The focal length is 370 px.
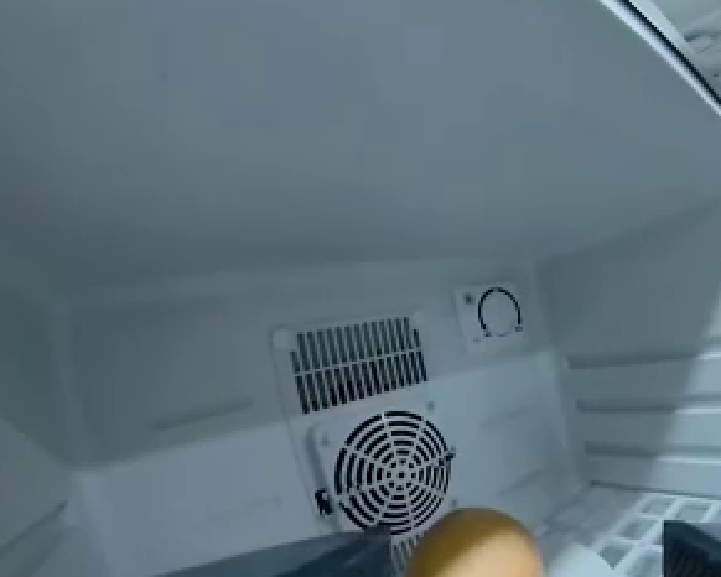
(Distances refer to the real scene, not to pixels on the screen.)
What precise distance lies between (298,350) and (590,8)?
220 millimetres

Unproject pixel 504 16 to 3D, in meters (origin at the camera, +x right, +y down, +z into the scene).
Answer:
(0.027, -0.065, 0.075)

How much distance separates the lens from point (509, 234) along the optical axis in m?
0.234

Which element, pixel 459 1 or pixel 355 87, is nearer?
pixel 459 1

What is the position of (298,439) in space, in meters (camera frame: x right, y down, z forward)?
(-0.041, 0.088, 0.226)

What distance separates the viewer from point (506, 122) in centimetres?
11.6

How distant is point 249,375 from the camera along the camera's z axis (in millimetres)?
227

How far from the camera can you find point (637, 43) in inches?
3.03

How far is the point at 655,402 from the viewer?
8.20 inches

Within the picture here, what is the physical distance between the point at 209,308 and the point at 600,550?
0.286 m

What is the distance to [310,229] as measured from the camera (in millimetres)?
189

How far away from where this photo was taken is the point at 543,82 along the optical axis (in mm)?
96

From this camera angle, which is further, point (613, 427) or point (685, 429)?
point (613, 427)

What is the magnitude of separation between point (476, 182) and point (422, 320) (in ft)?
0.441

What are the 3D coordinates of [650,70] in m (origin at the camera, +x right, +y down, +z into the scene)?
(0.081, -0.074, 0.086)

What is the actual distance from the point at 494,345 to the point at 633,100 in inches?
8.76

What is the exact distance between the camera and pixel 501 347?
0.951ft

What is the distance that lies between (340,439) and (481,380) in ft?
0.394

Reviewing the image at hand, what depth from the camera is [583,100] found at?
0.337ft

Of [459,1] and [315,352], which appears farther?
[315,352]

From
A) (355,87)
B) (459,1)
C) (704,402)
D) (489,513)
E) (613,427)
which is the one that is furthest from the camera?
(613,427)

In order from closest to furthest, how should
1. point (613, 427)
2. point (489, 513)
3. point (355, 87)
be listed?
1. point (355, 87)
2. point (489, 513)
3. point (613, 427)

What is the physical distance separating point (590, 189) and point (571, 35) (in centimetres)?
11.1
